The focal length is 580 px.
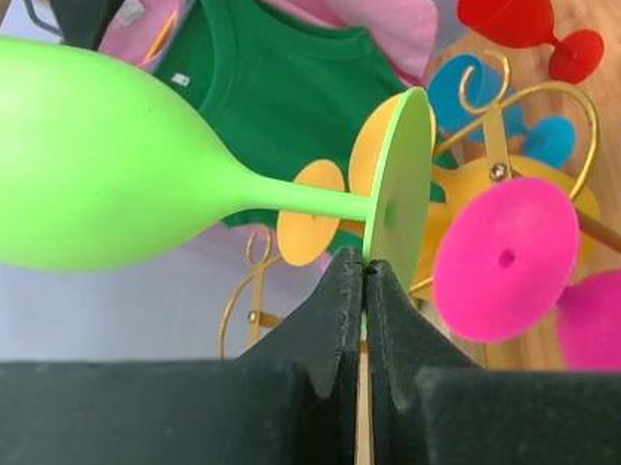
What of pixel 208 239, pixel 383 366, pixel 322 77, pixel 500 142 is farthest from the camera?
pixel 208 239

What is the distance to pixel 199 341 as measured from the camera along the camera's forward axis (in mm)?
830

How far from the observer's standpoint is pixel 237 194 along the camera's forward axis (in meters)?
0.186

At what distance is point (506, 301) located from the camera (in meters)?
0.228

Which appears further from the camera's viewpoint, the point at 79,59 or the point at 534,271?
the point at 534,271

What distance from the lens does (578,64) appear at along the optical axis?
25.48 inches

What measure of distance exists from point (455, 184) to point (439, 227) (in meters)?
0.067

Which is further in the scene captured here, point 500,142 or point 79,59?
point 500,142

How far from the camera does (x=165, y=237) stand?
191 millimetres

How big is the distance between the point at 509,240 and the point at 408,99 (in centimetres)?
11.1

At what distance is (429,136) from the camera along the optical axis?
0.587 feet

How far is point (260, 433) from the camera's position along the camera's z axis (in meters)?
0.033

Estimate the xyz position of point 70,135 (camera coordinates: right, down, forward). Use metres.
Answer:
(-0.070, -0.029, 0.174)

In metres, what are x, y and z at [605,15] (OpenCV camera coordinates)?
(0.349, -0.257, 0.638)

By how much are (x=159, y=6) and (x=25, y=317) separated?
1.289ft

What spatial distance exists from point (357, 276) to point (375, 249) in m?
0.019

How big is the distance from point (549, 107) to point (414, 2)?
0.209m

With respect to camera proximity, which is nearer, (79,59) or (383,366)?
(383,366)

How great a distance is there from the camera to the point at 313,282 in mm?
986

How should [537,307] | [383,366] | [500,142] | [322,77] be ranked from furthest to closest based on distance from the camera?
[322,77] → [500,142] → [537,307] → [383,366]

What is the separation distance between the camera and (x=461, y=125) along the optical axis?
1.980ft

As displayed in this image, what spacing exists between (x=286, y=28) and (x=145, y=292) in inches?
16.03

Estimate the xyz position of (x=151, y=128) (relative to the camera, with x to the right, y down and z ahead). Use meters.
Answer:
(-0.048, -0.032, 0.179)
